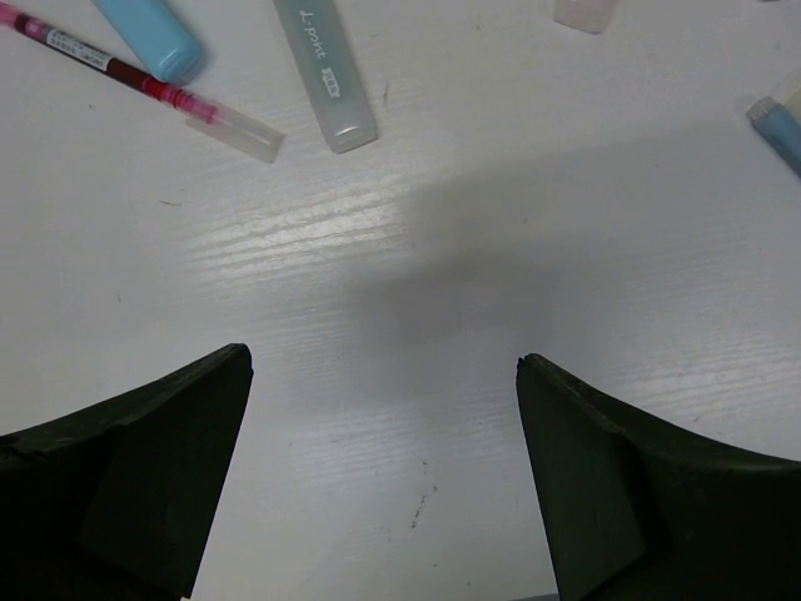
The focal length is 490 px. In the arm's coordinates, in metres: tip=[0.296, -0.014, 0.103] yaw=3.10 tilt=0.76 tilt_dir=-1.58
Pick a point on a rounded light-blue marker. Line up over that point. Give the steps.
Rounded light-blue marker: at (168, 50)
Going straight down, the gripper lands at: (395, 314)
Offset right in the image ~ -0.098 m
Offset up in the image ~ 0.117 m
Image right, in the arm's axes = (cos(yaw), sin(yaw)) = (cos(3.10), sin(3.10)) = (-0.999, 0.042)
Image up, in the arm's axes = (-sin(yaw), cos(yaw)) = (-0.042, -0.999)
Move = offset right * image right + offset up * image up = -0.098 * (-0.999, 0.042) + 0.117 * (-0.042, -0.999) = (0.093, -0.121) m
Target = tip + move = (0.296, -0.014) + (0.093, -0.121) = (0.389, -0.135) m
Length of the move = sqrt(0.093**2 + (-0.121)**2) = 0.153 m
Lined up to begin with (within 0.02 m)? 0.153 >= 0.02, so no
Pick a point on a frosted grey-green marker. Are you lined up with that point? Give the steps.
Frosted grey-green marker: at (313, 25)
Going straight down, the gripper lands at: (395, 314)
Offset right in the image ~ -0.038 m
Offset up in the image ~ 0.133 m
Image right, in the arm's axes = (cos(yaw), sin(yaw)) = (cos(3.10), sin(3.10)) = (-0.999, 0.042)
Image up, in the arm's axes = (-sin(yaw), cos(yaw)) = (-0.042, -0.999)
Move = offset right * image right + offset up * image up = -0.038 * (-0.999, 0.042) + 0.133 * (-0.042, -0.999) = (0.032, -0.134) m
Target = tip + move = (0.296, -0.014) + (0.032, -0.134) = (0.328, -0.148) m
Length of the move = sqrt(0.032**2 + (-0.134)**2) = 0.138 m
Lined up (within 0.02 m)? 0.138 >= 0.02, so no
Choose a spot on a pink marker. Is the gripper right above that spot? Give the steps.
Pink marker: at (215, 119)
Going straight down, the gripper lands at: (395, 314)
Offset right in the image ~ -0.085 m
Offset up in the image ~ 0.093 m
Image right, in the arm's axes = (cos(yaw), sin(yaw)) = (cos(3.10), sin(3.10)) = (-0.999, 0.042)
Image up, in the arm's axes = (-sin(yaw), cos(yaw)) = (-0.042, -0.999)
Move = offset right * image right + offset up * image up = -0.085 * (-0.999, 0.042) + 0.093 * (-0.042, -0.999) = (0.081, -0.096) m
Target = tip + move = (0.296, -0.014) + (0.081, -0.096) = (0.377, -0.110) m
Length of the move = sqrt(0.081**2 + (-0.096)**2) = 0.126 m
Lined up (within 0.02 m)? 0.126 >= 0.02, so no
